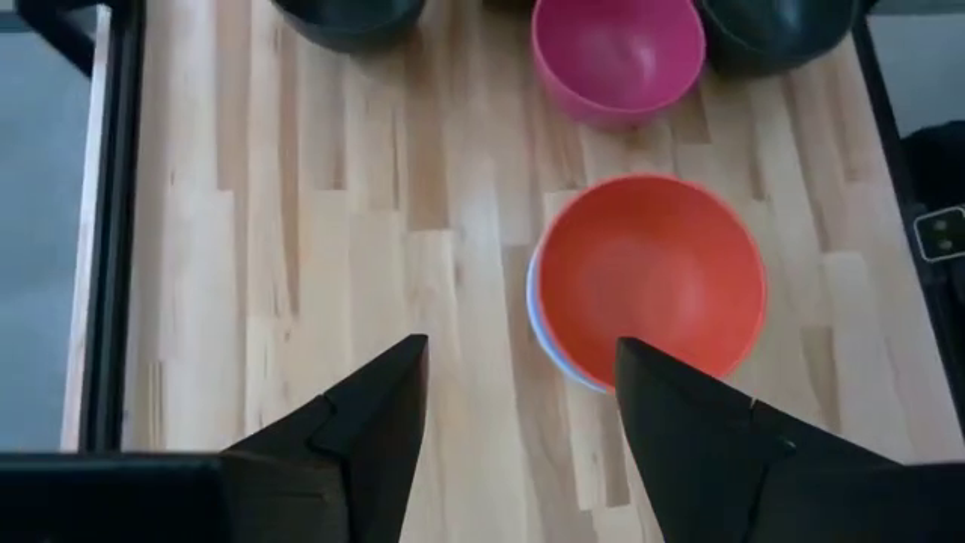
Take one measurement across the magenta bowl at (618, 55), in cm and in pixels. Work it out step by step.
Physical size ≈ 14.4 cm
Edge pixels: (536, 64), (703, 64)
Apparent size = 703 - 536 = 167 px
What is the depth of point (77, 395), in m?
0.38
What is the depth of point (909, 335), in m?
0.46
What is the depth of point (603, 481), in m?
0.41
